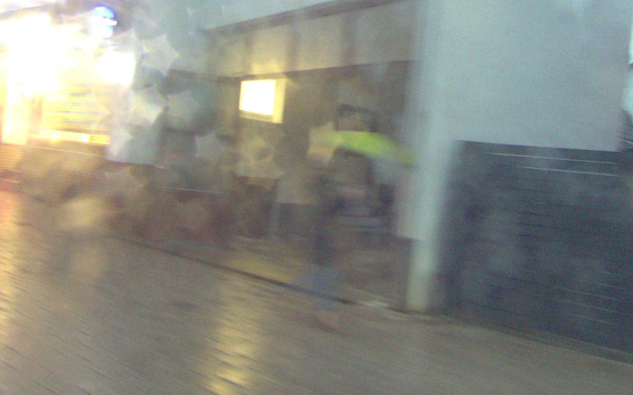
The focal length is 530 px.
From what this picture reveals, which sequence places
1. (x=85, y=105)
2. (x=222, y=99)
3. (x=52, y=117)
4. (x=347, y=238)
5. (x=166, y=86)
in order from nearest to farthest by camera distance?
(x=347, y=238), (x=222, y=99), (x=166, y=86), (x=85, y=105), (x=52, y=117)

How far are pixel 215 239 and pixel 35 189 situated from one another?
4.34 meters

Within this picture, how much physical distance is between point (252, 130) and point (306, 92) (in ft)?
5.13

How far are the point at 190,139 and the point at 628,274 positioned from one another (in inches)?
244

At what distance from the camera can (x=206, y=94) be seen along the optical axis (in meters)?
8.39

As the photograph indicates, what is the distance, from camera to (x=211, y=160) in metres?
8.45

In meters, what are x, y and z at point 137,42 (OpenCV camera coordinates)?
(-2.90, -2.43, 8.62)

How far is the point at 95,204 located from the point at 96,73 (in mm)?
2288

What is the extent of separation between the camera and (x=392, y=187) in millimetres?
12955

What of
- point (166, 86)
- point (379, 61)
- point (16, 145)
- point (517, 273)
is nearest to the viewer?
point (517, 273)

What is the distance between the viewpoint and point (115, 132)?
8851 mm

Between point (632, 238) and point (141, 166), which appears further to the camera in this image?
point (141, 166)

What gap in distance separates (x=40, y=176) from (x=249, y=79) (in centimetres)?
485

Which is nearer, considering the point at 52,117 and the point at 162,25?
the point at 162,25

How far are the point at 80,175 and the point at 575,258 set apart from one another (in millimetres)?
8016

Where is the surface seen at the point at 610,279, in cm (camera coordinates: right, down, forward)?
(273, 73, 491)

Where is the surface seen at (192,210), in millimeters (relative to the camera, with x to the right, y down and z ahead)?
(-1949, 187, 8404)

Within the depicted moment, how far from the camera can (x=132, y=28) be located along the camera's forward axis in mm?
8638

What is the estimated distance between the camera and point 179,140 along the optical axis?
831 centimetres

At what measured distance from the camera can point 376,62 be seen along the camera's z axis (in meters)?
6.39

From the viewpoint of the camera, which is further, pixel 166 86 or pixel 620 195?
pixel 166 86

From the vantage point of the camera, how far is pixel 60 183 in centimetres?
988

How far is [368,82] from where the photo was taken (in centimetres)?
1211
